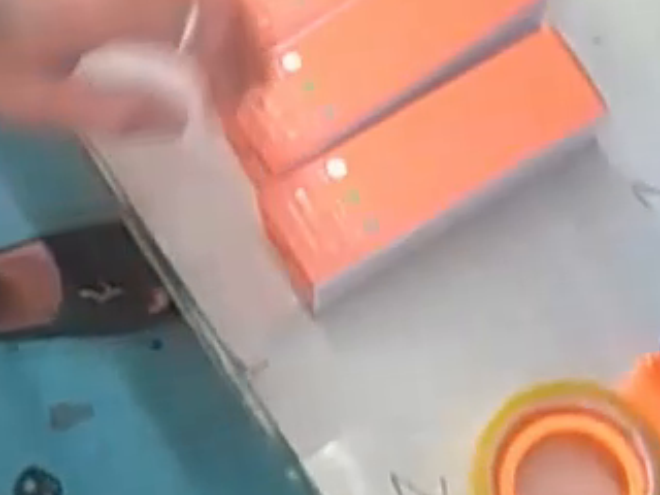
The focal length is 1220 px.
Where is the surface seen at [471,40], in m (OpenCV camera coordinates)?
(0.072, -0.106, 0.621)

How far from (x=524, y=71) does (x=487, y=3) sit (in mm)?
41

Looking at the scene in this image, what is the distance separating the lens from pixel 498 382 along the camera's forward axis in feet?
2.109

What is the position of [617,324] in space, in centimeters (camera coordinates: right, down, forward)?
(15.3, 4.1, 64.8)

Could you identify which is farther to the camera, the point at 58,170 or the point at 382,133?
the point at 58,170

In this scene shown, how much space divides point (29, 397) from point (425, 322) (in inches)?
33.45

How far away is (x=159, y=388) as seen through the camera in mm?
1390

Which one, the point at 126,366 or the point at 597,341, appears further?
the point at 126,366

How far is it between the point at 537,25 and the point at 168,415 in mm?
870

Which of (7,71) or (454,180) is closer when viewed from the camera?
(7,71)

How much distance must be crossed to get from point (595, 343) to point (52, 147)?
0.878m

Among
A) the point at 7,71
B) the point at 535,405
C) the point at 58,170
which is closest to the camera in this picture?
the point at 7,71

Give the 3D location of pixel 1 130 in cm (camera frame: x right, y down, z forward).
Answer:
(-37.0, -13.1, 138.2)

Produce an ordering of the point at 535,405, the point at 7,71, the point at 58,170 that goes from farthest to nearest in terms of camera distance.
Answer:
the point at 58,170 > the point at 535,405 > the point at 7,71

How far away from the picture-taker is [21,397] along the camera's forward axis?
139.7 cm

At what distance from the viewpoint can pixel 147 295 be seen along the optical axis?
1380mm

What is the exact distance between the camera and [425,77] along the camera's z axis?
0.616 meters

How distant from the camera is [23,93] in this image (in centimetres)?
46.5

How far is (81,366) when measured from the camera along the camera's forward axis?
1399mm

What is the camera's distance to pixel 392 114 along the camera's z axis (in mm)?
611

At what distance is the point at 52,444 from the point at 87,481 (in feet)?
0.191

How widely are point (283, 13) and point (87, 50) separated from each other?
18.1 centimetres

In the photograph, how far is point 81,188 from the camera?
4.550ft
